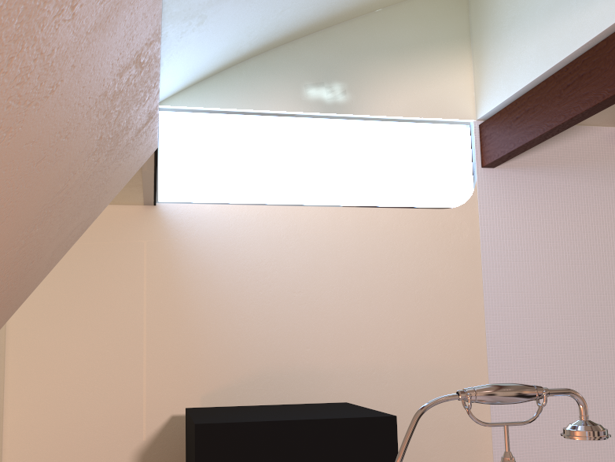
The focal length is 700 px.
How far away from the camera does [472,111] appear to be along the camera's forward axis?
15.2 feet

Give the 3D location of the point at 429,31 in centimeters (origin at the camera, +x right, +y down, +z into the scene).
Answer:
(81, -131, 472)

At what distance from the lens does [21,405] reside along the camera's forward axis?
12.1ft

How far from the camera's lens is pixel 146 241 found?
4.00 metres

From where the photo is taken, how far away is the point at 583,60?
3.55m

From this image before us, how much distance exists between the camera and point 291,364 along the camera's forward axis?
4057mm

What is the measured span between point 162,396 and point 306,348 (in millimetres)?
876

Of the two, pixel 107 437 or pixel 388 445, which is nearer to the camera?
pixel 388 445

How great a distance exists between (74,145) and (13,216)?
0.14 meters

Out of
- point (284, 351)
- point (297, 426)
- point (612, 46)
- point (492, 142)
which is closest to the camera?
point (297, 426)

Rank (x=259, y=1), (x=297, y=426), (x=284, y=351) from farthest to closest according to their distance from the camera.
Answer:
1. (x=284, y=351)
2. (x=259, y=1)
3. (x=297, y=426)

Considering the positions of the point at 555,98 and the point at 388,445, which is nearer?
the point at 388,445

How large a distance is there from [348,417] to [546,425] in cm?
195

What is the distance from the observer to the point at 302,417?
3.00 metres

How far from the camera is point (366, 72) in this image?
4.55 metres

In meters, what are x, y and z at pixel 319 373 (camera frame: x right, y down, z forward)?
(0.07, 0.84, 4.09)

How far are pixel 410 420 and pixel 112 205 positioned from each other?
2.17 meters

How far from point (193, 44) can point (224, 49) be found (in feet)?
1.18

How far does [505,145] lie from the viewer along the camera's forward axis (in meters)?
4.27

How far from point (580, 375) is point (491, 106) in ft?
5.88

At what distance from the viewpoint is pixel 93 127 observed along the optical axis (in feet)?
3.57

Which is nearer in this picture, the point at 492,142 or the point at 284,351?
the point at 284,351

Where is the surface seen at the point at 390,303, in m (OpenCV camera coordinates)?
(0.51, 0.44, 4.25)
